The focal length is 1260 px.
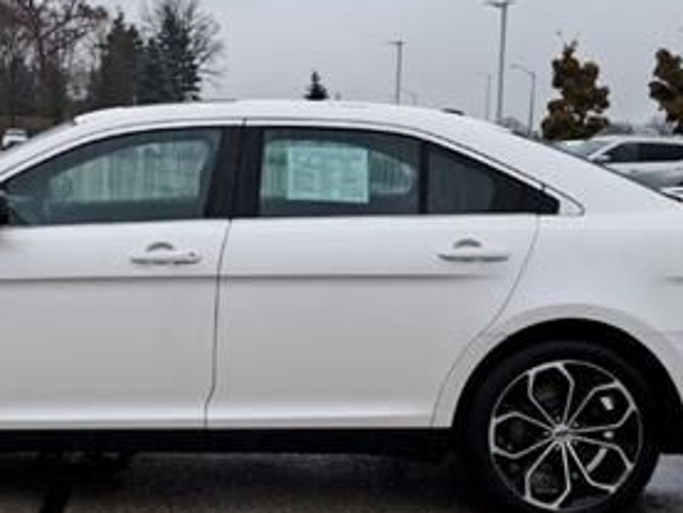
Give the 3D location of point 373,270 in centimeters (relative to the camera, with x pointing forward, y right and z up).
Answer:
(473, 12, -5)

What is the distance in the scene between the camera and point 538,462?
487cm

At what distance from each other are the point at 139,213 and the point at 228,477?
4.34 feet

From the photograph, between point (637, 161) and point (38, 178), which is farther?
point (637, 161)

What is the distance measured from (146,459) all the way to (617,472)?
2069mm

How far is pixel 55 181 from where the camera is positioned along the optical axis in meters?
4.80

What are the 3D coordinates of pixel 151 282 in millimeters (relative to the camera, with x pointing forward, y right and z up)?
(4654, -710, -97)

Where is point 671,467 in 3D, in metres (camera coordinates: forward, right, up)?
(5.91, 1.50, -0.97)

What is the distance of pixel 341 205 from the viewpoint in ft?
15.9

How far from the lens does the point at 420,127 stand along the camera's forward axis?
16.3ft

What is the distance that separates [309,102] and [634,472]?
1917mm

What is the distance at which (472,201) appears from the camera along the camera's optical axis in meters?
4.92

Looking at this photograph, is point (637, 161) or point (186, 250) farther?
point (637, 161)

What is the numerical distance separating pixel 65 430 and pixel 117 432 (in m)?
0.20

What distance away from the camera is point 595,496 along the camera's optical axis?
16.1 ft

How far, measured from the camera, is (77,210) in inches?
188

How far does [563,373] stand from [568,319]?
21cm

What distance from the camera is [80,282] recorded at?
462 cm

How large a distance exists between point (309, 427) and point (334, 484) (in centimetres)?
71

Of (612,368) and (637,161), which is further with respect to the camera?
(637,161)

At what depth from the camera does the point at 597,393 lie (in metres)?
4.86
